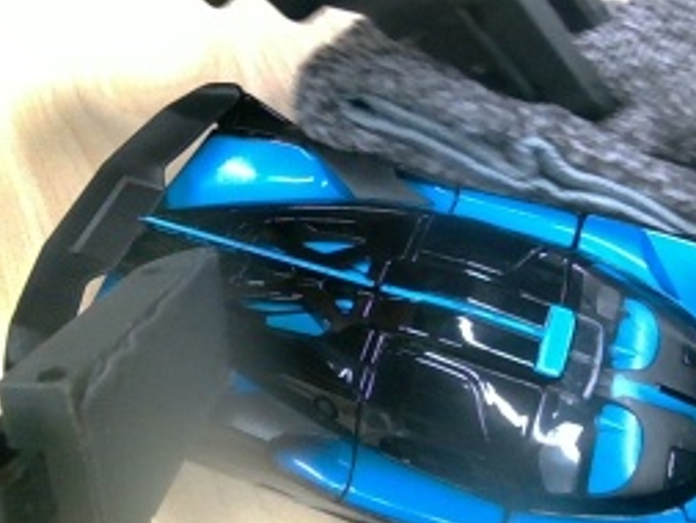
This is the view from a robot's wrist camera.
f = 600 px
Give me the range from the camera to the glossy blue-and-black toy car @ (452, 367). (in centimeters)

Around 9.5 cm.

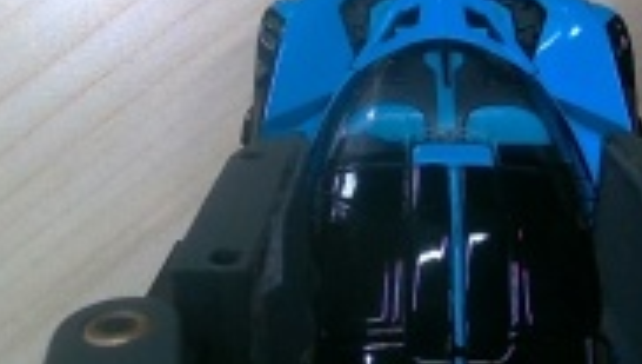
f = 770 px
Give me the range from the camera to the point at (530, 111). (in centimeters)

Around 10.7 cm.

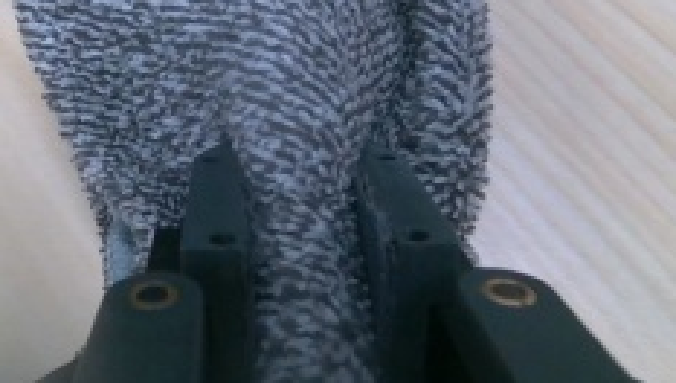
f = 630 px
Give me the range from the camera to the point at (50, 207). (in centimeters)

Around 15.3 cm.

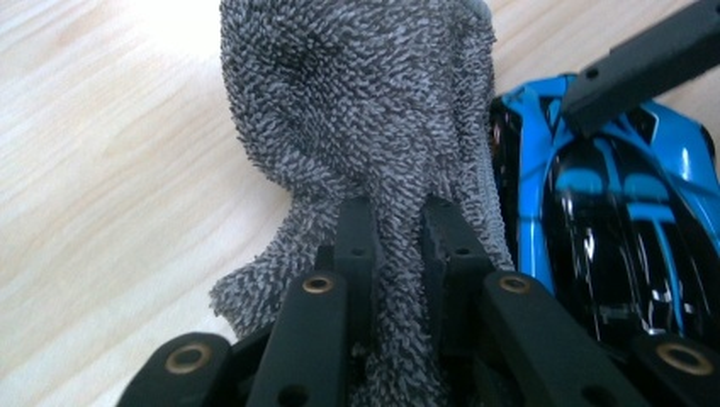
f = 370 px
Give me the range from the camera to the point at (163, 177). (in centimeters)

Around 13.2 cm.

